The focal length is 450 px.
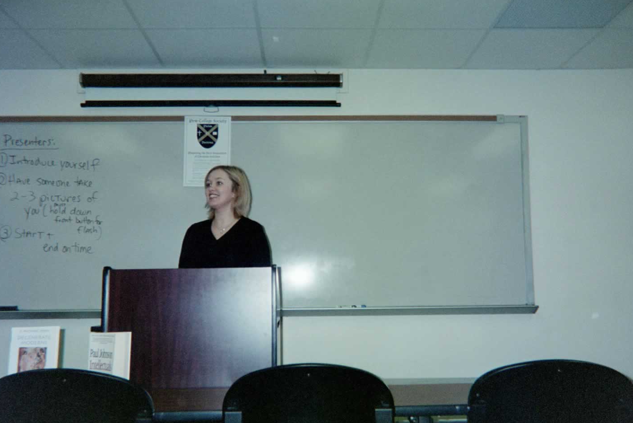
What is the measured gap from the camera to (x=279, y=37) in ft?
8.56

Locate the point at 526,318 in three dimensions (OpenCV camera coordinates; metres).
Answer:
(1.30, 0.66, 2.77)

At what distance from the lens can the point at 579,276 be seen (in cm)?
281

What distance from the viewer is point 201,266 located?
2.11m

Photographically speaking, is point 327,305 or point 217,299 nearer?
point 217,299

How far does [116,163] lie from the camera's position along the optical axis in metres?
2.85

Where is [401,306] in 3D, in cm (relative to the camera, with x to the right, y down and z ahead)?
(52, 57, 273)

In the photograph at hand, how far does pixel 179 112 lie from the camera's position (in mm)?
2918

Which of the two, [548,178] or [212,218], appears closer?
[212,218]

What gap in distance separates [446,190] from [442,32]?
926 millimetres

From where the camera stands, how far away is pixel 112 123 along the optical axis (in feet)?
9.47

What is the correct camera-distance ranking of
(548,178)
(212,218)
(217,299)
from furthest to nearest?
(548,178) > (212,218) > (217,299)

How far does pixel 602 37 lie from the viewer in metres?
2.63

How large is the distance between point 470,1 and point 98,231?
2448 mm

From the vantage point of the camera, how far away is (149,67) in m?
2.96

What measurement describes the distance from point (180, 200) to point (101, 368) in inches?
61.0

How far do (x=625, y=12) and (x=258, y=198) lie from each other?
226 cm

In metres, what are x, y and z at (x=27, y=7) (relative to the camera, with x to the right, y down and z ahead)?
(-1.45, -1.03, 2.33)

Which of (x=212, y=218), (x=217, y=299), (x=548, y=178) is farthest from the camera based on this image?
(x=548, y=178)

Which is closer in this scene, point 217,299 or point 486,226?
point 217,299

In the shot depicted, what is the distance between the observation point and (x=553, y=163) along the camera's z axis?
291 cm

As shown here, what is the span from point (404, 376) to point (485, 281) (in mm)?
758

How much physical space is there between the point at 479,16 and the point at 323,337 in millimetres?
1999
